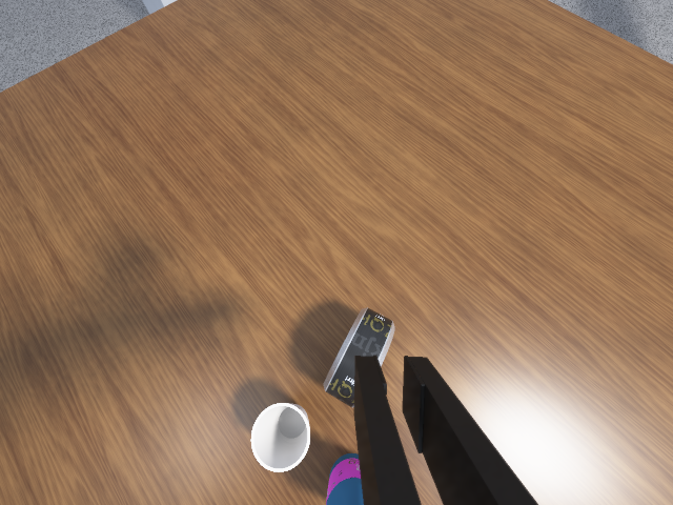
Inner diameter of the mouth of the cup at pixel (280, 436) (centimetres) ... 4.4
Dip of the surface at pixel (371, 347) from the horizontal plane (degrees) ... 11
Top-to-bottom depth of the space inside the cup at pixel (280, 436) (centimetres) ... 5.5
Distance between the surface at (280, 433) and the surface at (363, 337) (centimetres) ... 13.9
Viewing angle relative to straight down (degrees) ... 20
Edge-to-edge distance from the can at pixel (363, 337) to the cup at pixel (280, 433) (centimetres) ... 2.4
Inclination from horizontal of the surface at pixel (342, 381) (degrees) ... 38
